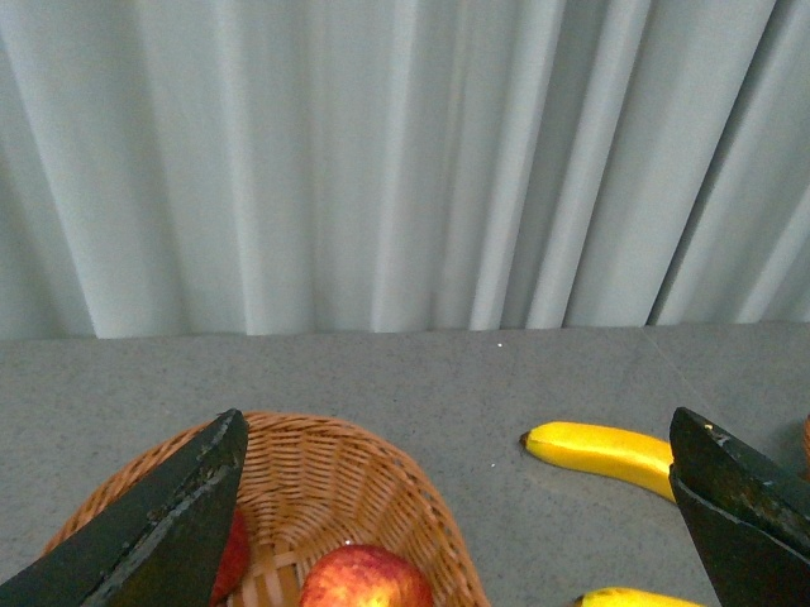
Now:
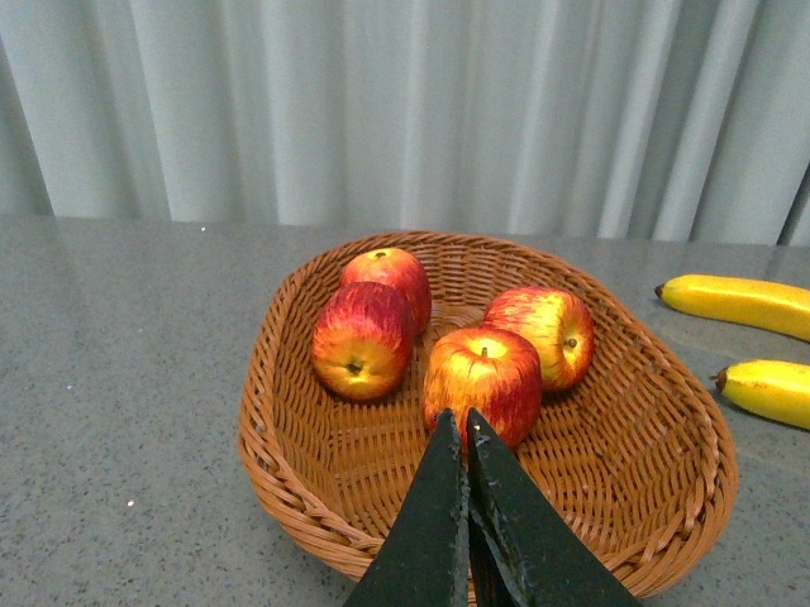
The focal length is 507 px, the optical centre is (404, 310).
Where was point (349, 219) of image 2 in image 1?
[190, 318]
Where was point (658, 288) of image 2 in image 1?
[523, 438]
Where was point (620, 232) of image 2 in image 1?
[494, 317]
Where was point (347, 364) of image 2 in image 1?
out of view
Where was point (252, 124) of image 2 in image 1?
[45, 222]
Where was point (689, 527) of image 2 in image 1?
out of view
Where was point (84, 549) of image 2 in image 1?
out of view
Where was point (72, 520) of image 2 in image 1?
out of view
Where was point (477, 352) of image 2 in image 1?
out of view
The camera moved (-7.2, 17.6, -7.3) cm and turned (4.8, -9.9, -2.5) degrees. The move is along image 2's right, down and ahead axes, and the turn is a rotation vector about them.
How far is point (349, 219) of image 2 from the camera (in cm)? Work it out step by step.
In image 1: (190, 318)
Lens distortion: small
With the camera's turn undone = (190, 318) rotated by (-4.8, 9.9, 2.5) degrees = (285, 352)
Shift in y = 352 - 219 = 133 px
Pixels from centre = 352 - 310 = 42 px
Depth = (focal length * move down - pixels from centre * move ahead) / shift = (507 * 17.6 - 42 * (-7.3)) / 133 = (8923.2 - (-306.6)) / 133 = 9229.8 / 133 = 69.4 cm
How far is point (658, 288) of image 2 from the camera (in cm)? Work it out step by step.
In image 1: (523, 438)
Lens distortion: small
With the camera's turn undone = (523, 438) rotated by (-4.8, 9.9, 2.5) degrees = (618, 501)
Shift in y = 501 - 288 = 213 px
Pixels from centre = 501 - 310 = 191 px
Depth = (focal length * move down - pixels from centre * move ahead) / shift = (507 * 17.6 - 191 * (-7.3)) / 213 = (8923.2 - (-1394.3)) / 213 = 10317.5 / 213 = 48.4 cm
